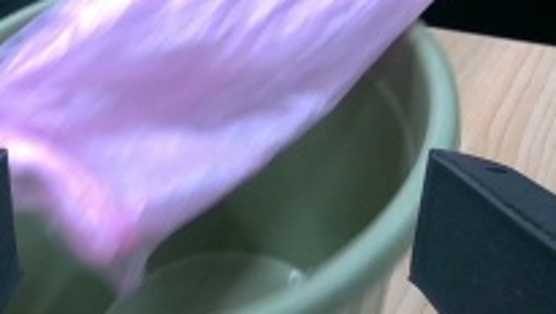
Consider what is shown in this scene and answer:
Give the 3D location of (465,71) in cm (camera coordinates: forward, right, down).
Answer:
(52.7, 15.1, -7.0)

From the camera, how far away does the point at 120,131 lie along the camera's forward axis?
0.673ft

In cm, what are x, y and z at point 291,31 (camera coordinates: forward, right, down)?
(21.5, 0.4, -4.5)

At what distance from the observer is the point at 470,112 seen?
1.602 ft

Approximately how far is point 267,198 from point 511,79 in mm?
267

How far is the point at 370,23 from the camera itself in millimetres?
221

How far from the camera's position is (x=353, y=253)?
0.524ft

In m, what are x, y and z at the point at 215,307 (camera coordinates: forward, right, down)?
(0.353, -0.038, 0.091)

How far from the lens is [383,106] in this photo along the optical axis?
25.3cm

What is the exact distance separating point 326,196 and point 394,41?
107 millimetres

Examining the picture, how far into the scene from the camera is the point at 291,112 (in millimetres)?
219

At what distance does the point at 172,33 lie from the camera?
0.206m

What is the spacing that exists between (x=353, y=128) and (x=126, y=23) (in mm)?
119

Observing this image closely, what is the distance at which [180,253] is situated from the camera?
1.212 feet

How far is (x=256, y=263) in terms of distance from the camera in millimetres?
372
